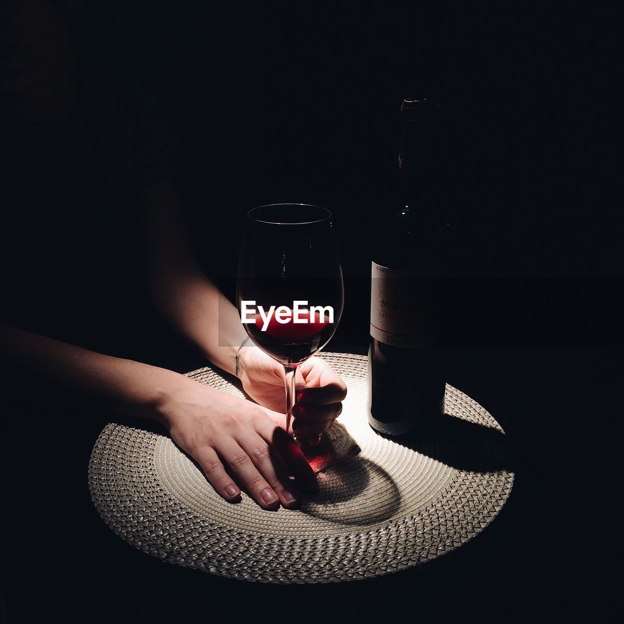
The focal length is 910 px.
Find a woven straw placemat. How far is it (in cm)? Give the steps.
Position in the image: (325, 525)
Endpoints: (95, 503), (510, 490)
Span in the image = √((510 - 95)² + (503 - 490)²) = 415 px
Actual span ≈ 33.2 cm
Distance = focal length · actual span / span in the image = 910 · 33.2 / 415 = 72.8 cm
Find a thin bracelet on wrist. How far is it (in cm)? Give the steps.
Position in the image: (238, 354)
Endpoints: (236, 376), (247, 336)
Span in the image = √((247 - 236)² + (376 - 336)²) = 41 px
Actual span ≈ 4.3 cm
Distance = focal length · actual span / span in the image = 910 · 4.3 / 41 = 95.4 cm
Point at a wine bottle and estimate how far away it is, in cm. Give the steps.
Position in the image: (408, 285)
Endpoints: (400, 435), (420, 100)
Span in the image = √((420 - 400)² + (435 - 100)²) = 336 px
Actual span ≈ 28.9 cm
Distance = focal length · actual span / span in the image = 910 · 28.9 / 336 = 78.3 cm
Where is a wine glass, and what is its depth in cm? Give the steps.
Position in the image: (291, 293)
Endpoints: (283, 203), (315, 471)
Span in the image = √((315 - 283)² + (471 - 203)²) = 270 px
Actual span ≈ 22.7 cm
Distance = focal length · actual span / span in the image = 910 · 22.7 / 270 = 76.5 cm
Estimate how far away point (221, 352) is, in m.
0.97
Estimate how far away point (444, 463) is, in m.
0.78
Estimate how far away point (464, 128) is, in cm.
135.0
